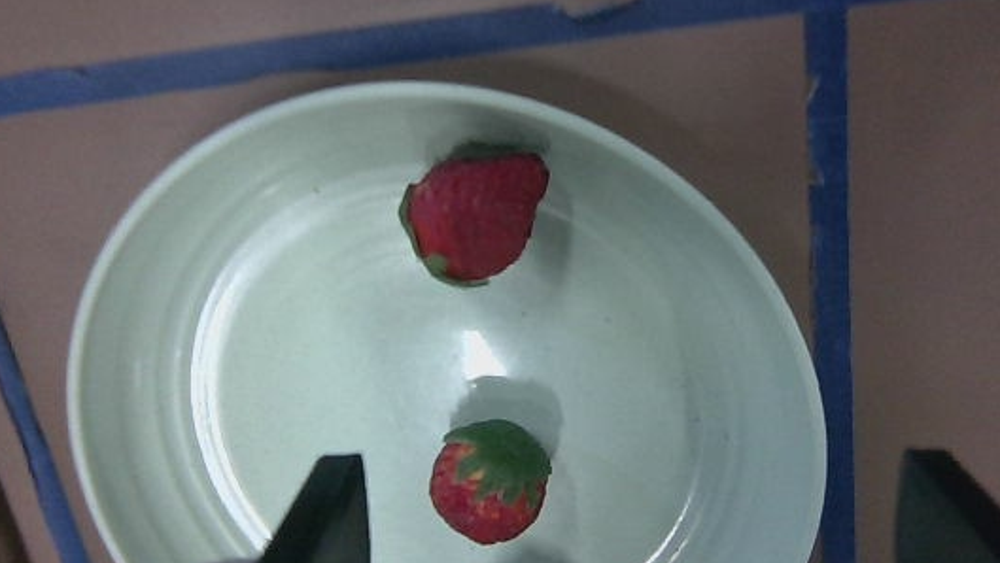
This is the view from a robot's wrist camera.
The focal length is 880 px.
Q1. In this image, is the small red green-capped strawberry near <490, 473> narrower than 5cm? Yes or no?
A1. yes

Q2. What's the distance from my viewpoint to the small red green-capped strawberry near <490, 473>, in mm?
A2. Around 224mm.

